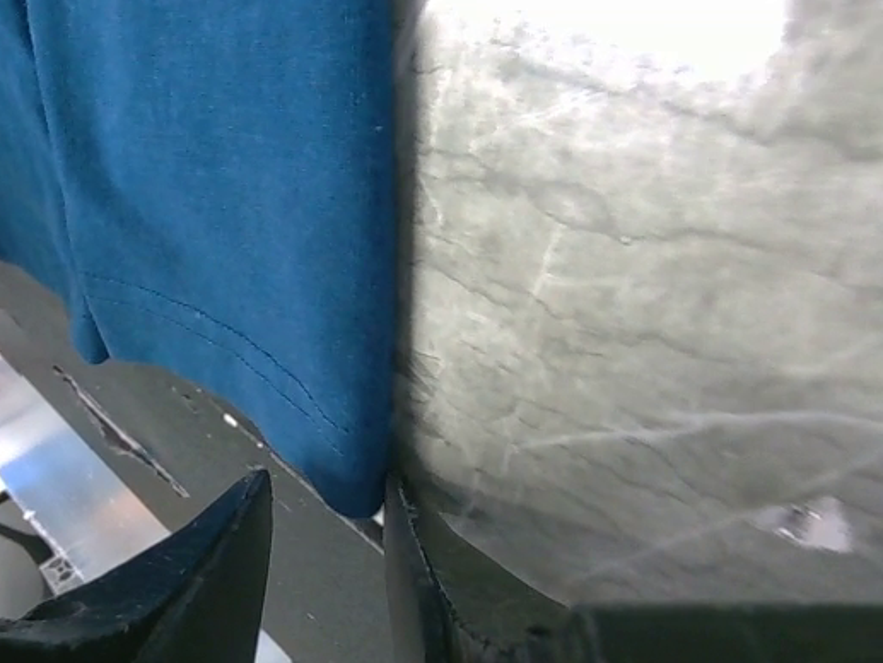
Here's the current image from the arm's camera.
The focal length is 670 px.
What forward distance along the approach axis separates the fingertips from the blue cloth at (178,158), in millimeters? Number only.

40

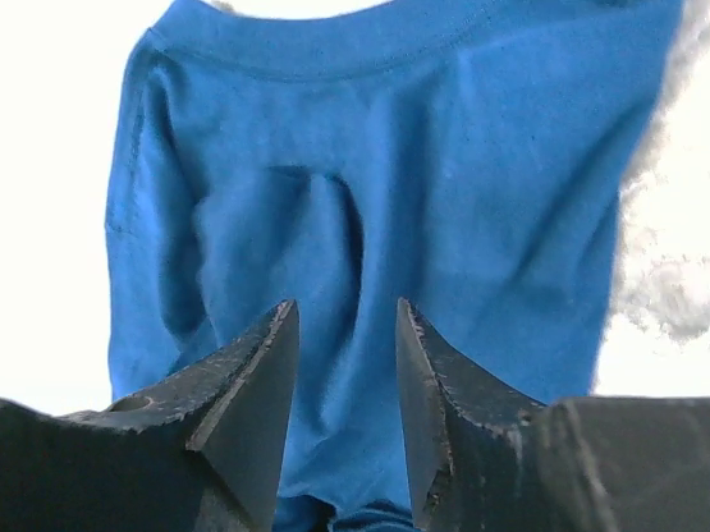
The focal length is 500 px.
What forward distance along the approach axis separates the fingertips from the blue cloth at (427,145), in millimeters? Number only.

73

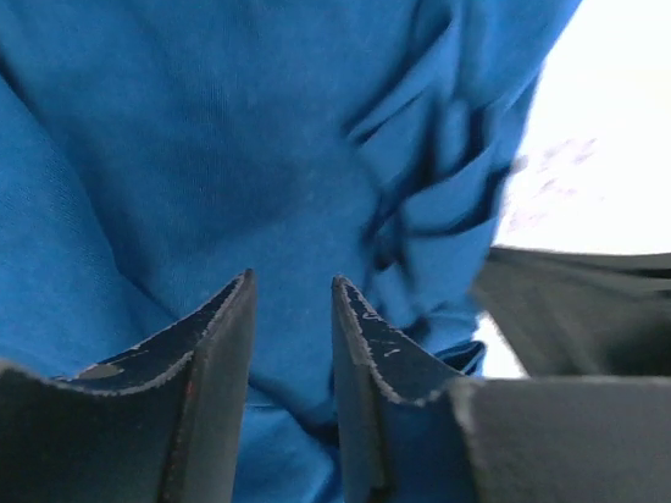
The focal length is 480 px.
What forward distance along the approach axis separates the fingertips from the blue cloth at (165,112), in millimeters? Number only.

37

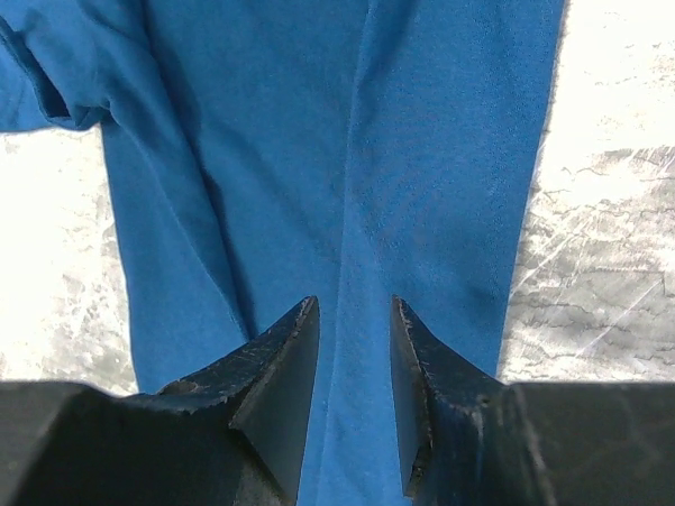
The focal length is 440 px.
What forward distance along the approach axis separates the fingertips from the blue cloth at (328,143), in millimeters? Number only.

81

